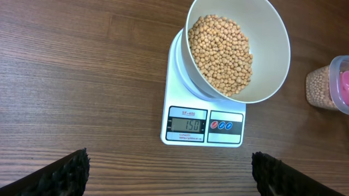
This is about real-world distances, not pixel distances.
1. What is the Euclidean distance between the spot at (318,74) and the spot at (333,150)? A rough figure will do.
about 190 millimeters
2. What is the distance between the camera and the white bowl near (270,44)? A rough figure will do.
about 282 millimeters
3. What distance is the spot at (186,188) from the camera at? A rough figure will do.
about 294 millimeters
4. Estimate the camera's range to the spot at (47,140). A rough figure will do.
about 242 millimeters
5. Which of these is closer to the viewer: the spot at (331,183) or the spot at (197,142)?
the spot at (197,142)
6. depth check: the spot at (333,150) vs the spot at (174,76), which is farther
the spot at (333,150)
7. What is the depth value of the spot at (318,74)? A rough figure will do.
about 374 millimeters
8. So how far is the spot at (174,76) from the white bowl near (270,44)? A rough figure will do.
about 163 millimeters
